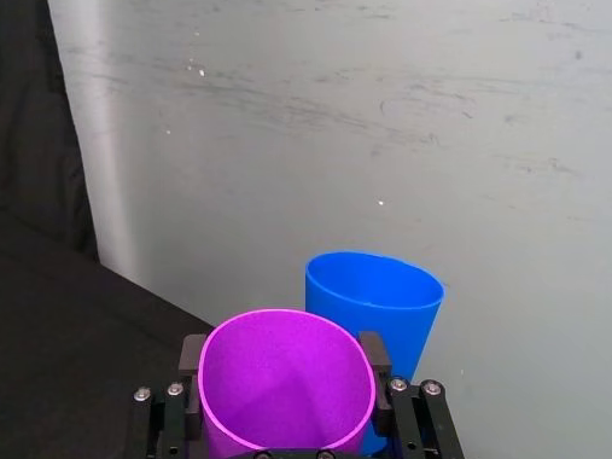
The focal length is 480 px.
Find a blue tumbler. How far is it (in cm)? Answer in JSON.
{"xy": [372, 285], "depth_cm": 26.8}
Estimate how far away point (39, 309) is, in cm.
48.7
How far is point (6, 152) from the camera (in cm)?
84.1
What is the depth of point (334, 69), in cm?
62.1
